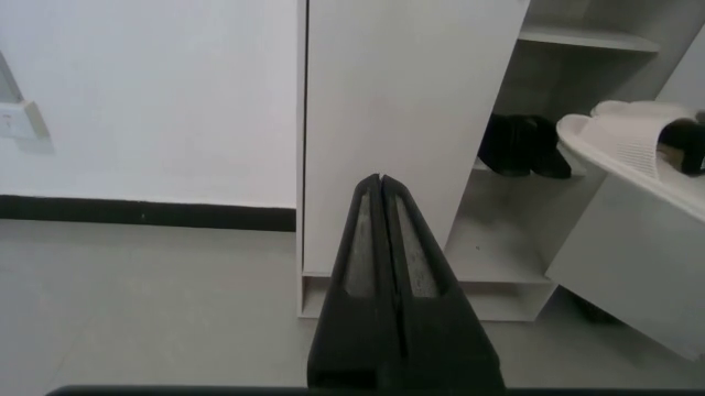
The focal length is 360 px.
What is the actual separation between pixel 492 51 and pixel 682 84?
0.25 meters

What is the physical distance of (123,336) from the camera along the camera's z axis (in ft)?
2.15

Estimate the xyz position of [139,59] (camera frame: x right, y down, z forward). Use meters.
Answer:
(-0.375, -0.254, 0.637)

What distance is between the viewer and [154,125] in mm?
709

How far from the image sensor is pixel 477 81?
1.396ft

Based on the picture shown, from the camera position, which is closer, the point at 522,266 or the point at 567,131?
the point at 567,131

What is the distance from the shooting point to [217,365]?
2.074ft

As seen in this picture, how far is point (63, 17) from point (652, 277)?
103.4 centimetres

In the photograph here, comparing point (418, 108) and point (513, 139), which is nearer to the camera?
point (418, 108)

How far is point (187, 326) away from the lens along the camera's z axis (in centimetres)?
67.8

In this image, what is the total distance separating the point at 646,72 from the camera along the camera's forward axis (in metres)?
0.49

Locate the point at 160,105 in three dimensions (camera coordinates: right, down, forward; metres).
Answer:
(-0.364, -0.186, 0.686)

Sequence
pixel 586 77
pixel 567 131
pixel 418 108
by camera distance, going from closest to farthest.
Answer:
pixel 567 131
pixel 418 108
pixel 586 77

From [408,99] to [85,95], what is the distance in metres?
0.62

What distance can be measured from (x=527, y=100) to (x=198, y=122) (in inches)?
25.92

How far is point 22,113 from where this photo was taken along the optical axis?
0.67 metres

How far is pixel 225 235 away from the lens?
0.84 metres

